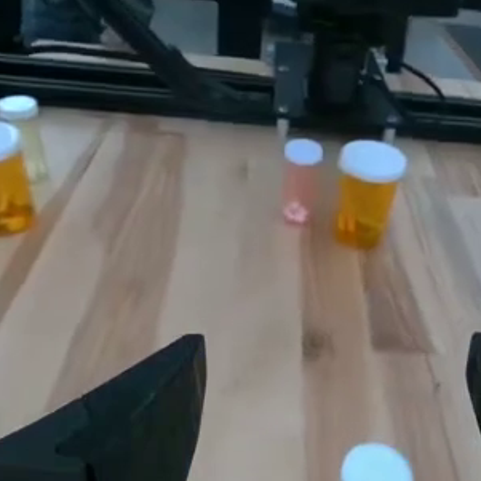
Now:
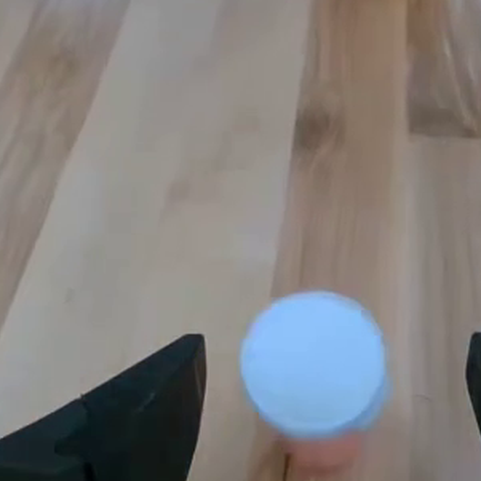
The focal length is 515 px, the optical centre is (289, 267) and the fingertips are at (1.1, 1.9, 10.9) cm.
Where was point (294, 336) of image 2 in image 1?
[367, 467]
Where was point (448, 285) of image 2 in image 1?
[413, 450]
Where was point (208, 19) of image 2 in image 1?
[232, 266]
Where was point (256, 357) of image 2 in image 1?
[352, 478]
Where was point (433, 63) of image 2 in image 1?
[382, 303]
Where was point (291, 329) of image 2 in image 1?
[365, 464]
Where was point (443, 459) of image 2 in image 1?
out of view
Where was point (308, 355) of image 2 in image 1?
[375, 476]
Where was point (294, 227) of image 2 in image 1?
[312, 412]
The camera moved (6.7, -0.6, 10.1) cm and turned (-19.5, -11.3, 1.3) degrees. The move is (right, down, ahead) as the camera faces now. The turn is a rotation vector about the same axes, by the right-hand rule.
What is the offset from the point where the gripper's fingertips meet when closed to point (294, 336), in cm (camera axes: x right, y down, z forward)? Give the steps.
In image 1: (367, 467)
Lens distortion: small
With the camera's turn undone = (367, 467) rotated by (19.5, 11.3, -1.3) degrees = (470, 284)
Shift in x = 470 − 294 = 176 px
Pixels from centre = 470 − 289 = 181 px
Depth = (focal length × move right − pixels from centre × move ahead) ÷ shift = (515 × 6.7 − 181 × 10.1) ÷ 176 = (3450.5 − 1828.1) ÷ 176 = 1622.4 ÷ 176 = 9.2 cm
Right of the camera = (x − centre x) × depth ÷ focal length = (294 − 289) × 9.2 ÷ 515 = 0.1 cm
Down from the camera = (y − centre y) × depth ÷ focal length = (336 − 267) × 9.2 ÷ 515 = 1.2 cm
From the fingertips = (right, down, depth) − fingertips = (0.1, 1.2, 9.2) − (1.1, 1.9, 10.9) = (-1.0, -0.7, -1.7) cm
Would closing now pinch that exact spot? maybe
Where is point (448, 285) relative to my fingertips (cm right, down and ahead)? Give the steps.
In image 1: (413, 450)
Lens distortion: small
With the camera's turn undone = (413, 450) rotated by (19.5, 11.3, -1.3) degrees = (519, 269)
Shift in x = 519 − 448 = 71 px
Pixels from centre = 519 − 289 = 230 px
Depth = (focal length × move right − pixels from centre × move ahead) ÷ shift = (515 × 6.7 − 230 × 10.1) ÷ 71 = (3450.5 − 2323) ÷ 71 = 1127.5 ÷ 71 = 15.9 cm
Right of the camera = (x − centre x) × depth ÷ focal length = (448 − 289) × 15.9 ÷ 515 = 4.9 cm
Down from the camera = (y − centre y) × depth ÷ focal length = (285 − 267) × 15.9 ÷ 515 = 0.6 cm
From the fingertips = (right, down, depth) − fingertips = (4.9, 0.6, 15.9) − (1.1, 1.9, 10.9) = (3.8, -1.3, 5.0) cm
Would closing now pinch that exact spot? no
